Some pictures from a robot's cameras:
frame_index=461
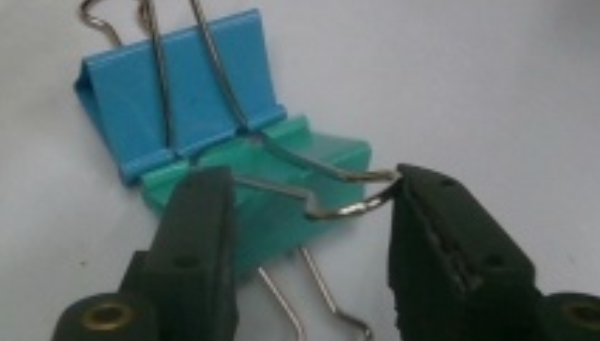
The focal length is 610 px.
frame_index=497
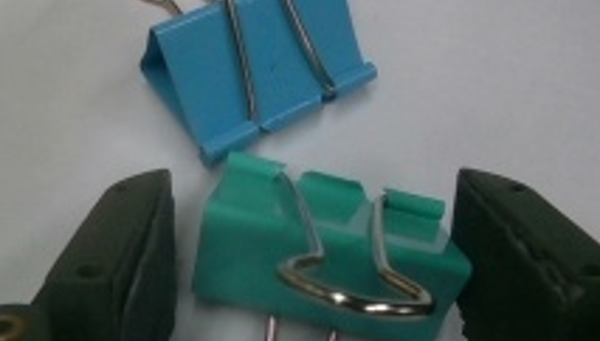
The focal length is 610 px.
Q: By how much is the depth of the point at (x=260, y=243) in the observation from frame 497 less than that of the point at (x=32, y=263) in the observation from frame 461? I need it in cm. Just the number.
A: 3.4
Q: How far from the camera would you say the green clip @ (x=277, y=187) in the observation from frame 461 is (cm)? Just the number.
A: 10.6
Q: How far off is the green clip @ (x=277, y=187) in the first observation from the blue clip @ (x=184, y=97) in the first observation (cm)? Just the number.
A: 4.1
